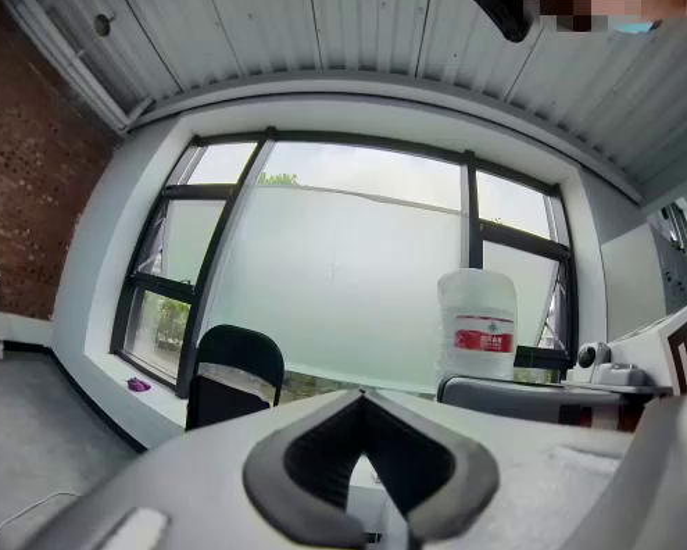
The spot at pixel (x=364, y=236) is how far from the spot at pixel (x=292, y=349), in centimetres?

82.2cm

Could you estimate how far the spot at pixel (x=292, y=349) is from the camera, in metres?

I'd say 1.184m.

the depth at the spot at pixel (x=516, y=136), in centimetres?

I'd estimate 109.4cm.

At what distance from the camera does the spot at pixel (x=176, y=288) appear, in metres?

It's 1.265m away.

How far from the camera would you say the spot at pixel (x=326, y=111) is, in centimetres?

The depth is 136.6cm.

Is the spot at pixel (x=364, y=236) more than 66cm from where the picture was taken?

Yes.

